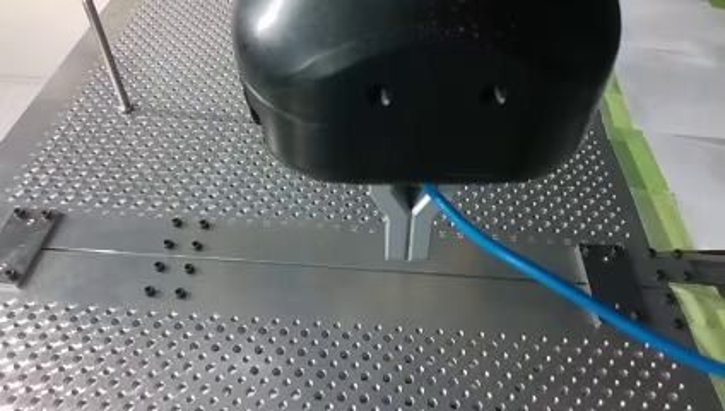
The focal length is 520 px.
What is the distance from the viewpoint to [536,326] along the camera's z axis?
514 millimetres

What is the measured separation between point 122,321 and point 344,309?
21.2cm

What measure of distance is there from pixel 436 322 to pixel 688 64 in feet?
2.246

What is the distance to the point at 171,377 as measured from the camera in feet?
1.530

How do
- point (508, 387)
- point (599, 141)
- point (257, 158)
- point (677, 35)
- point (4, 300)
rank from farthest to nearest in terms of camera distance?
point (677, 35)
point (599, 141)
point (257, 158)
point (4, 300)
point (508, 387)

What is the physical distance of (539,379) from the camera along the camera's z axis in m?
0.477

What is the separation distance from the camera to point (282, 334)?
49.9 cm

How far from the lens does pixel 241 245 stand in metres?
0.563

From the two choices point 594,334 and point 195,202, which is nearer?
point 594,334

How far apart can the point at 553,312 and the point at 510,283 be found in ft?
0.166

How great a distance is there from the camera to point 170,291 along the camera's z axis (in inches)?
20.53

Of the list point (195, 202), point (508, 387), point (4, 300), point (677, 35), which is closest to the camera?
point (508, 387)

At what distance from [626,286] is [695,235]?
0.131m

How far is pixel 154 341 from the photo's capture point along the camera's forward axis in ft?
1.598

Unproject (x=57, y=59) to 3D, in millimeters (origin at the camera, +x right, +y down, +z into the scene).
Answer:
(-1043, -545, 1746)

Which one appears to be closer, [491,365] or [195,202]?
[491,365]

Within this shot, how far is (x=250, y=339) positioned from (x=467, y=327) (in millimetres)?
210

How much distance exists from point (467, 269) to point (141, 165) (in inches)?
16.16

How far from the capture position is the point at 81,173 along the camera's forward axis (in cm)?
62.4

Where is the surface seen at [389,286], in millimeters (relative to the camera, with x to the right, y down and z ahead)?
(21, 67, 538)

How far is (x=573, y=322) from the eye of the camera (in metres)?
0.519

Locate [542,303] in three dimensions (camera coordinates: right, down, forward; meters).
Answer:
(0.178, 0.084, 0.532)

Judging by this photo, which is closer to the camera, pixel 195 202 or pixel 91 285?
pixel 91 285
